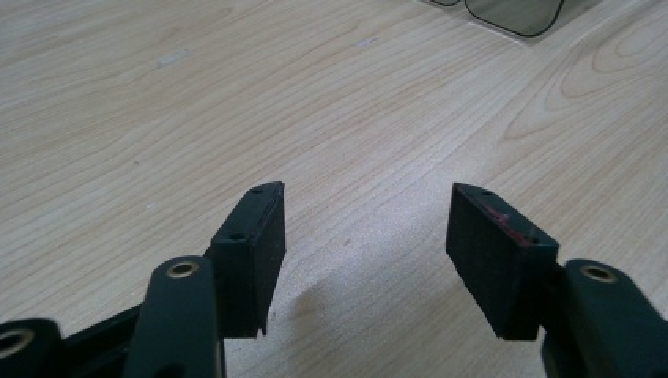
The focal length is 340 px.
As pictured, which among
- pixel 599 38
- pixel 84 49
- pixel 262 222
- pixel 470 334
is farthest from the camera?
pixel 84 49

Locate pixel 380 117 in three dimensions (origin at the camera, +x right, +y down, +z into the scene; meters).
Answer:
(0.023, -0.036, 0.171)

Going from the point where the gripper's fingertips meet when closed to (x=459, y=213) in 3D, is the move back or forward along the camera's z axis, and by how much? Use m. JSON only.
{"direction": "back", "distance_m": 0.021}

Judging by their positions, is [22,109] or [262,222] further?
[22,109]

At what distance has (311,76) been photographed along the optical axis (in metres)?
0.20

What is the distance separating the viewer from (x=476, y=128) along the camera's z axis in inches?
6.33

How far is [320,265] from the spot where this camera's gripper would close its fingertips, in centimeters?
2.8

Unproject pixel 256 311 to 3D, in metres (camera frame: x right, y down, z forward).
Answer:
(-0.017, 0.026, 0.073)

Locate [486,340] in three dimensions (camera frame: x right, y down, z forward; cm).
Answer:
(4.7, 4.7, 10.5)

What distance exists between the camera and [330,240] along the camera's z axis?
0.13 meters

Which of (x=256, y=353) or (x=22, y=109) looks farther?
(x=22, y=109)

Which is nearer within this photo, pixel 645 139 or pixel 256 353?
pixel 256 353

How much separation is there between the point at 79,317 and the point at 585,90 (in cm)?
24.1

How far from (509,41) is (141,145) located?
21.4cm

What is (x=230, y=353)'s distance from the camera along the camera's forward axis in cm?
10.9

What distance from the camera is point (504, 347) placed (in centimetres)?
10.4

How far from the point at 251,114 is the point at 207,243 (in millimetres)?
76

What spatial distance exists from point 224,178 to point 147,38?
0.16m

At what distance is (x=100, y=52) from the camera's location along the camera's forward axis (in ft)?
0.76

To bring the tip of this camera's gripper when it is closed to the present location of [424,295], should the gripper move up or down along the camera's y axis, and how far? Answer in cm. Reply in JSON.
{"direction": "down", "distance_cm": 2.8}

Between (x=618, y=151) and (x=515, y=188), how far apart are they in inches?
1.99

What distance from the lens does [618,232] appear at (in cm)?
12.3

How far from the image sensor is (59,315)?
0.12 m

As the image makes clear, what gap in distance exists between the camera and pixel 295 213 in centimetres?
14.0

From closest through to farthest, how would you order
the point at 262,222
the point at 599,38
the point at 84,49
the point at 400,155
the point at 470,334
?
the point at 262,222, the point at 470,334, the point at 400,155, the point at 599,38, the point at 84,49

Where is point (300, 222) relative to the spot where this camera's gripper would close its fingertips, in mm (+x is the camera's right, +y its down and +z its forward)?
(-23, 6, 24)

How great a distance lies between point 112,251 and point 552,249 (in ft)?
0.48
